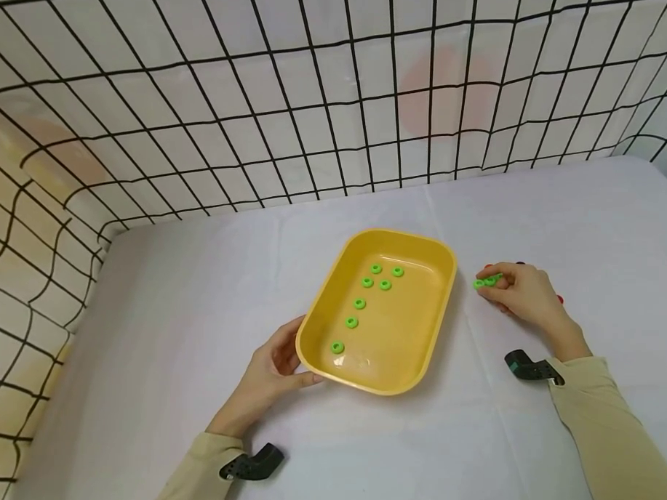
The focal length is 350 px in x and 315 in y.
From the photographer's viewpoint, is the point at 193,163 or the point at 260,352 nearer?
the point at 260,352

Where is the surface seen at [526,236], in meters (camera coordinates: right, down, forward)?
(0.307, -0.024, 0.528)

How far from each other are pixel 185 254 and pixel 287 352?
11.62 inches

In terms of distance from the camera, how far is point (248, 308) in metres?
0.568

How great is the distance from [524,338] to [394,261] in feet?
0.714

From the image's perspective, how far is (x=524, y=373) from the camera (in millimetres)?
397

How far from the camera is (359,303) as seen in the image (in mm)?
509

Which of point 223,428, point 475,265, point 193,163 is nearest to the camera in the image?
point 223,428

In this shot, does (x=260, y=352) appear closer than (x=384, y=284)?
Yes

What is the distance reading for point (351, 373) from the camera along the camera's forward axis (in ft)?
1.480

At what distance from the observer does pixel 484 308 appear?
0.475 m

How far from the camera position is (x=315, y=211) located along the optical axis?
2.129 feet

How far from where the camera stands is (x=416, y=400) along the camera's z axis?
0.422m

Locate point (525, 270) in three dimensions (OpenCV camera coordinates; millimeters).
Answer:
(249, 30, 430)

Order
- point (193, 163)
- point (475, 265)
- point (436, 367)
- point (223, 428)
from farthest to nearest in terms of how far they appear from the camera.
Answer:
point (193, 163) > point (475, 265) > point (436, 367) > point (223, 428)

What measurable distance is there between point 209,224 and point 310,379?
1.299 ft

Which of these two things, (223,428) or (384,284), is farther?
(384,284)

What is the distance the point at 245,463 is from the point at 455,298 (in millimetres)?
340

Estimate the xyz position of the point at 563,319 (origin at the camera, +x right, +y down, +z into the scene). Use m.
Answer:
(0.271, 0.091, 0.387)

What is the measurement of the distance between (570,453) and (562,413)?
0.048 metres

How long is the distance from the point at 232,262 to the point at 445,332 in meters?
0.370

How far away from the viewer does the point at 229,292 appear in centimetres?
58.7

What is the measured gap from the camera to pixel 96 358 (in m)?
0.557
